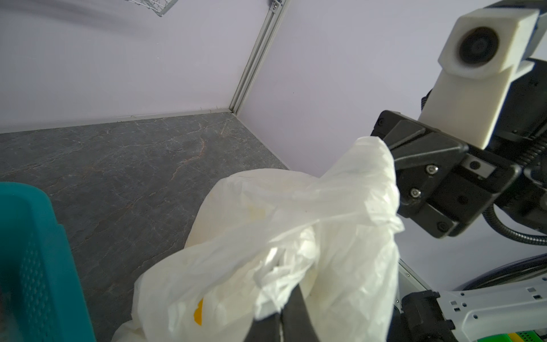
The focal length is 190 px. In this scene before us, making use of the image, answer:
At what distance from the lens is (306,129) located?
0.709m

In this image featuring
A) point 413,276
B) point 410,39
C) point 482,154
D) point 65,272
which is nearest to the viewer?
point 482,154

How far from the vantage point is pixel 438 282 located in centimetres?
65.3

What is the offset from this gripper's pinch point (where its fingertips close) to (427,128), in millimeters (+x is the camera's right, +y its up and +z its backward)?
(122, 81, -61)

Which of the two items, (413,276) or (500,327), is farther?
(413,276)

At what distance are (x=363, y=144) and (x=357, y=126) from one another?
0.581 meters

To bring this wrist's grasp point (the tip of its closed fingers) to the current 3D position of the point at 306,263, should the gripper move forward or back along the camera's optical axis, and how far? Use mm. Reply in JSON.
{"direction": "back", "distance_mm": 20}

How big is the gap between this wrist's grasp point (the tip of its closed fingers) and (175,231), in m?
0.320

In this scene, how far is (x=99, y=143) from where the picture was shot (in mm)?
386

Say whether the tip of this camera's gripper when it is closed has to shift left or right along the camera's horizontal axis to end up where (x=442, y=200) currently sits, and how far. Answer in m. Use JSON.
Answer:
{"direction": "right", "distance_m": 0.132}

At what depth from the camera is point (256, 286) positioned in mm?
73

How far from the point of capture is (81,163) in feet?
1.127

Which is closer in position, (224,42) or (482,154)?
(482,154)

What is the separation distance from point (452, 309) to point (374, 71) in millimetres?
553

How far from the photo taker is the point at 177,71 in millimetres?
522

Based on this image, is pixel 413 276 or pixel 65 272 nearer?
pixel 65 272

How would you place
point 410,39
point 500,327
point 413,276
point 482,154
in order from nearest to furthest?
point 482,154 < point 500,327 < point 410,39 < point 413,276

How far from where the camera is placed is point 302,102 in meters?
0.689

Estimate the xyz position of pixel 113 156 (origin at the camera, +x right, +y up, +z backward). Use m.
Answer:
(-0.325, 0.021, -0.383)

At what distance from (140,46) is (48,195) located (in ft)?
1.028

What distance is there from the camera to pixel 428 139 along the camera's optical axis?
141 millimetres

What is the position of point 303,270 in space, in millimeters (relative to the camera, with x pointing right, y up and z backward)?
(10, -36, -72)

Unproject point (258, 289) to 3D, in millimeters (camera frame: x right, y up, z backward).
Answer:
(-6, -40, -69)

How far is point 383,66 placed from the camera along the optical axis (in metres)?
0.557

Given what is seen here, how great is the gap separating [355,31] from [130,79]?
61.0cm

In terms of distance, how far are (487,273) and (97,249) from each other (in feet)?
3.179
